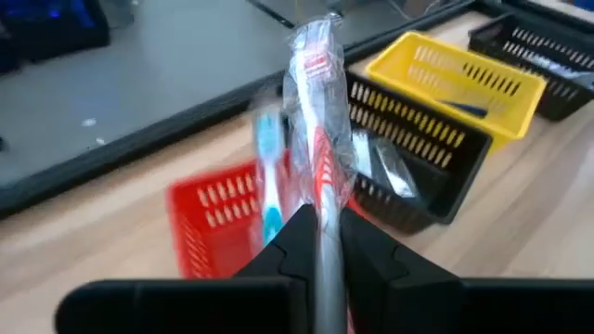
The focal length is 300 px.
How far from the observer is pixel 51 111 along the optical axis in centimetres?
153.5

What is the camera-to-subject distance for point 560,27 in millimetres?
478

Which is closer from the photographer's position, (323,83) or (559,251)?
(323,83)

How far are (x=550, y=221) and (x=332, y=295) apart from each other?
281 mm

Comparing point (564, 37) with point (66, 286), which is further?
point (564, 37)

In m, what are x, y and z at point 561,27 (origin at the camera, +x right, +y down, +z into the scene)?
(0.421, -0.229, 0.478)

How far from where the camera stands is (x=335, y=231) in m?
0.09

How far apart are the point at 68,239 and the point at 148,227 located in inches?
2.34

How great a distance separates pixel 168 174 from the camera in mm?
277

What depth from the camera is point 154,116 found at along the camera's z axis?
1572 millimetres

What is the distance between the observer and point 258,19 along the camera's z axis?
7.640 ft

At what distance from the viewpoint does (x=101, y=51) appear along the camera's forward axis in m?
1.93

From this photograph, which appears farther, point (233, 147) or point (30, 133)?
point (30, 133)

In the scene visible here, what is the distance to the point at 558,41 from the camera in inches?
15.39

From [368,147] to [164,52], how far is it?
2072 mm

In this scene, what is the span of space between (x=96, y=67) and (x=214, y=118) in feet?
6.47

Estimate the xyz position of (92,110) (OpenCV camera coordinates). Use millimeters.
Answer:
(-1085, -310, 1559)
